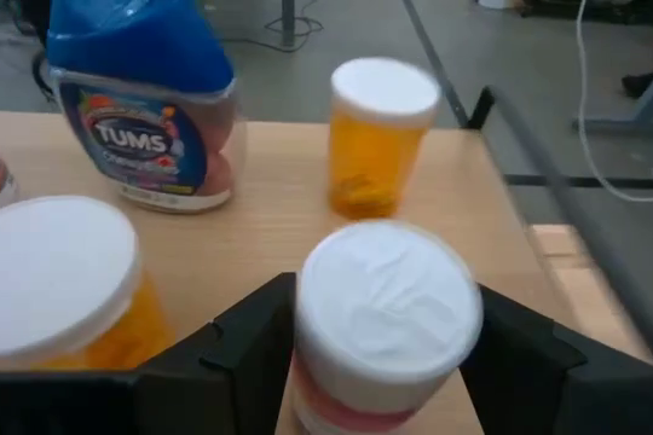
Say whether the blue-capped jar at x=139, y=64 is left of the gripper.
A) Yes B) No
A)
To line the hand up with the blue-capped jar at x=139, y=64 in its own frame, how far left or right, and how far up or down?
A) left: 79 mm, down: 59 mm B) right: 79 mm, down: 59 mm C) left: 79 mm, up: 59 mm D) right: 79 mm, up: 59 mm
C)
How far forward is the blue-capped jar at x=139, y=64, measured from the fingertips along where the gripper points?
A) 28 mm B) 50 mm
B)
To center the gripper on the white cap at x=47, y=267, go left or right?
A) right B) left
B)
